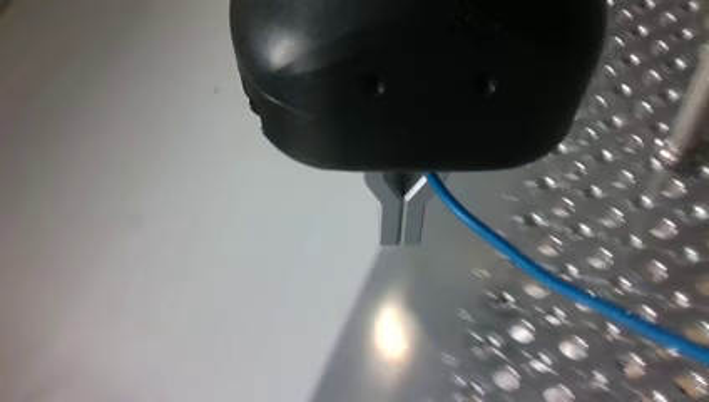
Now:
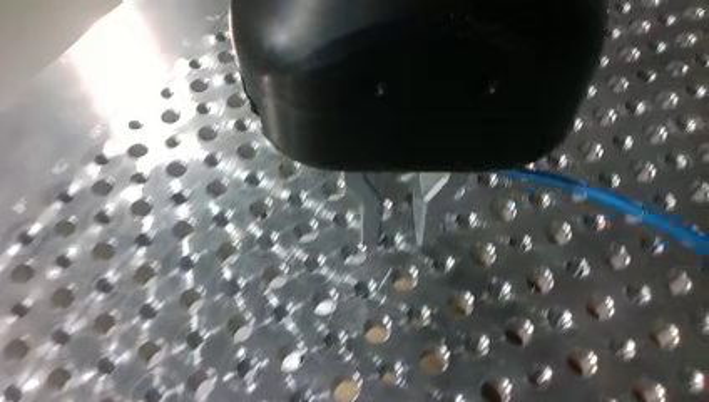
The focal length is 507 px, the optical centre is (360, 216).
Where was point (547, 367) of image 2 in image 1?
out of view
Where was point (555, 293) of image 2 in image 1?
out of view
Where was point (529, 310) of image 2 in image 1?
out of view
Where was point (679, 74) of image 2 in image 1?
out of view
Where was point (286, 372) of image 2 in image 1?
out of view
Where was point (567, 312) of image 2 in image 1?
out of view
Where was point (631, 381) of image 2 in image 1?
out of view
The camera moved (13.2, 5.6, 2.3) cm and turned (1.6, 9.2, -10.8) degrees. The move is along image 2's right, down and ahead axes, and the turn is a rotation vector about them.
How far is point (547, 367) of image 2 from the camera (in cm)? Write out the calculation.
Match in image 1: out of view, so can't triangulate
Depth ≈ 15.8 cm
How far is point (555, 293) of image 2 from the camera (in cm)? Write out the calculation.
Match in image 1: out of view, so can't triangulate
Depth ≈ 17.0 cm
